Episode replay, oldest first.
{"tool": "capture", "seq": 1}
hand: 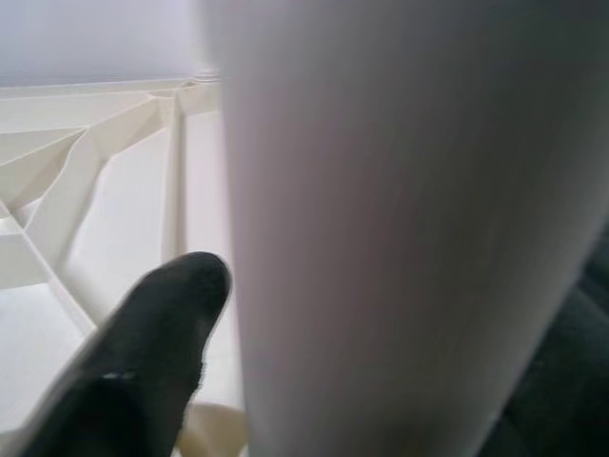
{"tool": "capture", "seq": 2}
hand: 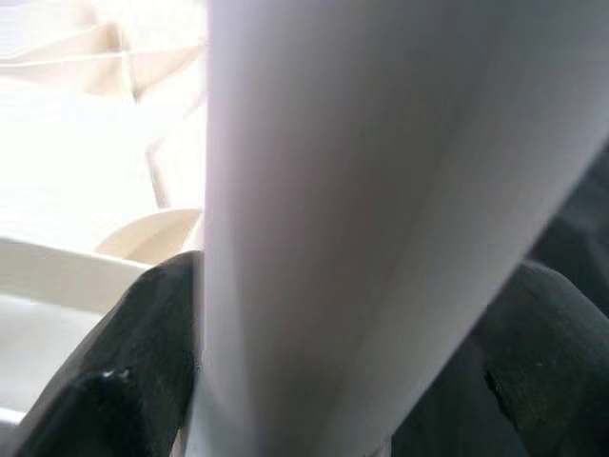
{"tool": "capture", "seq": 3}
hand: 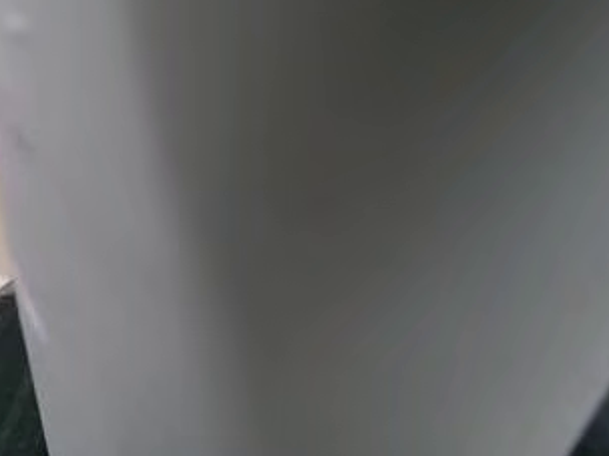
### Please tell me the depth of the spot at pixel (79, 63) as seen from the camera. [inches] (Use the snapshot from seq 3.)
That's 2 inches.

